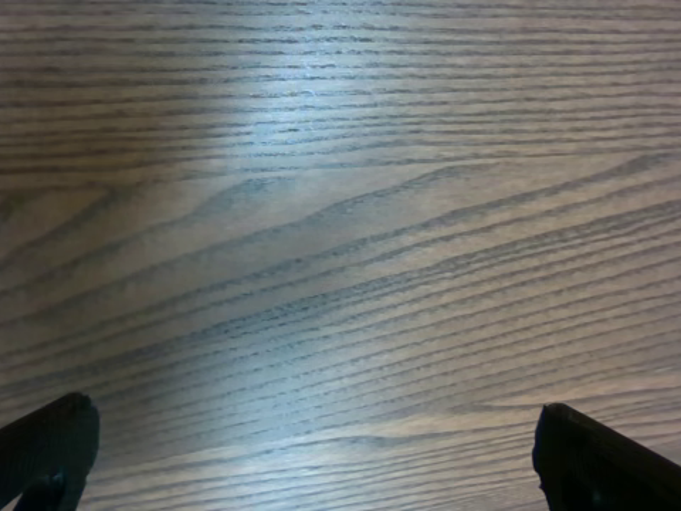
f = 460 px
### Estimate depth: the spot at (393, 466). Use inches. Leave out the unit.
9.1

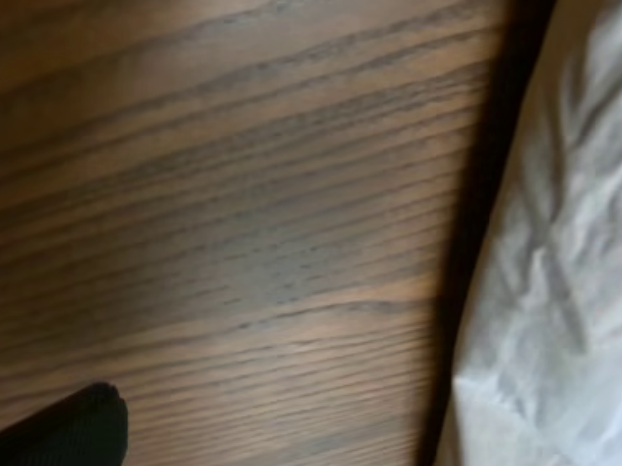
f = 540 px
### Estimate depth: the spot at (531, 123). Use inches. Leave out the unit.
6.9

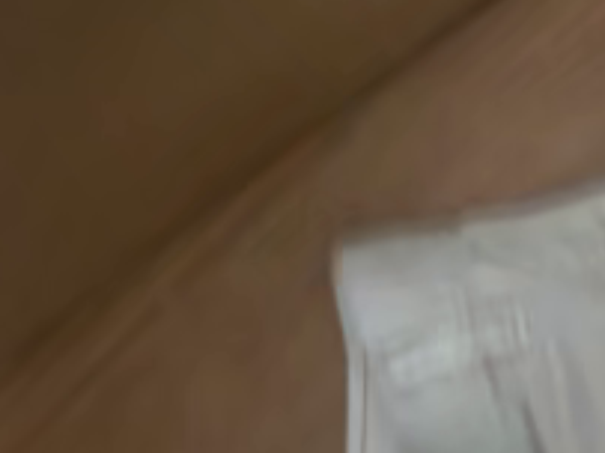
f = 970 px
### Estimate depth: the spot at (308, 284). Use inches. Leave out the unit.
16.2

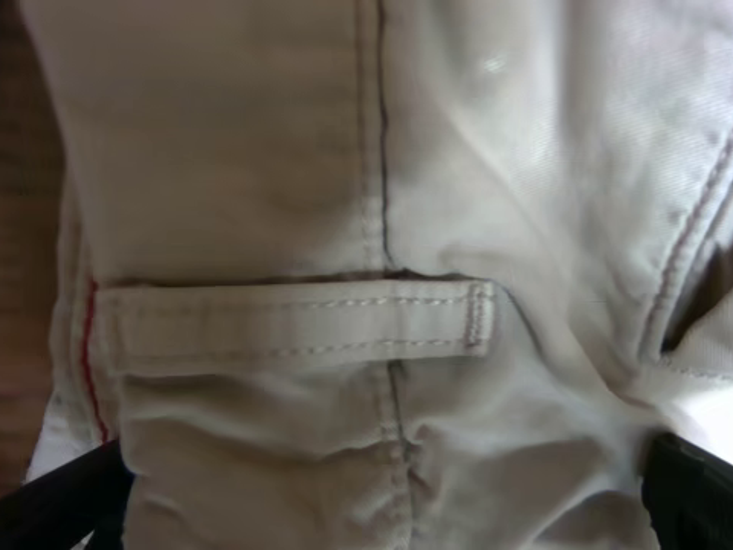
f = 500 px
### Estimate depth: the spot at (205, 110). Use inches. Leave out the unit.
3.0

